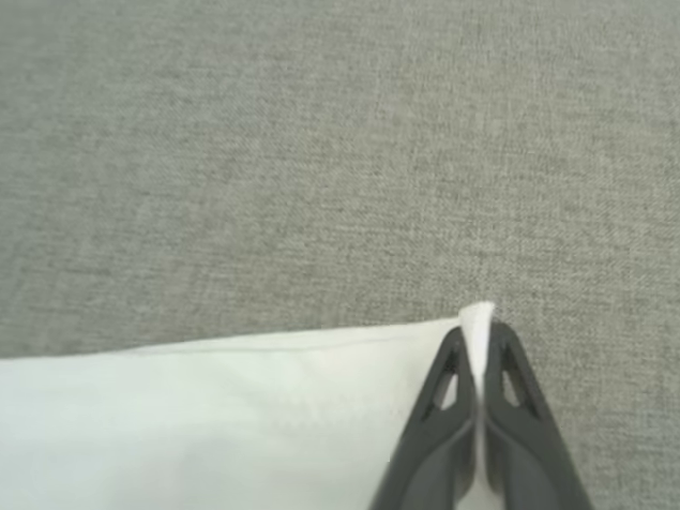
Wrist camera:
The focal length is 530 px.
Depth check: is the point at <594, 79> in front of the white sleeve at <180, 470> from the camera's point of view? No
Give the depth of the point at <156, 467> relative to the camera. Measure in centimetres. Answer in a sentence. From the viewpoint of this photo, the point at <156, 467> is 11.0 centimetres away.
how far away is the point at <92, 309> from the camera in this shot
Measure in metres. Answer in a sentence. The z-distance from the camera to the point at <92, 309> is 0.127 metres.
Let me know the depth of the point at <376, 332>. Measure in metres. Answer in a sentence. Relative to the camera, the point at <376, 332> sits at a depth of 0.114 metres.
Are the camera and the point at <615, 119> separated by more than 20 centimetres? No
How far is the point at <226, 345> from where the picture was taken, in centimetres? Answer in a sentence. From the viewpoint of this photo, the point at <226, 345> is 11.8 centimetres away.
